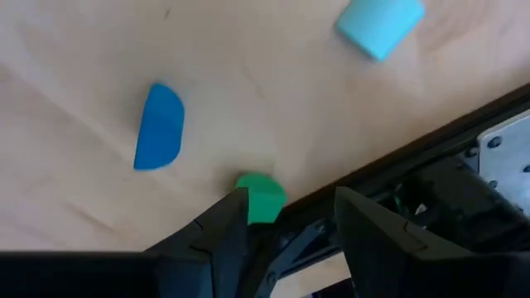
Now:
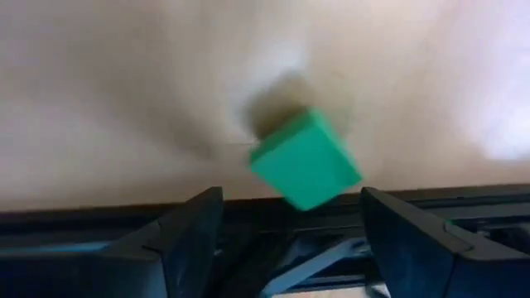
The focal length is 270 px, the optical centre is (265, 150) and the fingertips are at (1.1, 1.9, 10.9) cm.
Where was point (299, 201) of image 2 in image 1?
[268, 220]
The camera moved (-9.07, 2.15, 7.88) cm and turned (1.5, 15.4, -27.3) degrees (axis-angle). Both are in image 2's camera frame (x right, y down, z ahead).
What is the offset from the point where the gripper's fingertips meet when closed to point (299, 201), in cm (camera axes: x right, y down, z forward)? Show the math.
Same point in image 1: (268, 220)
Lens distortion: small
With the camera's turn undone = (268, 220) rotated by (-1.5, -15.4, 27.3) degrees = (160, 207)
Parallax in x = 160 - 299 = -139 px
Pixels from centre = 160 - 265 = -105 px
Depth = (focal length · move right - pixels from centre · move ahead) / parallax = (270 · (-9.07) - (-105) · 7.88) / (-139) = (-2448.9 - (-827.4)) / (-139) = -1621.5 / (-139) = 11.7 cm
Right of the camera = (x - centre x) · depth / focal length = (299 - 265) · 11.7 / 270 = 1.5 cm
Down from the camera = (y - centre y) · depth / focal length = (201 - 150) · 11.7 / 270 = 2.2 cm
From the fingertips = (right, down, depth) - fingertips = (1.5, 2.2, 11.7) - (1.1, 1.9, 10.9) = (0.4, 0.3, 0.8) cm
Between the fingers? maybe
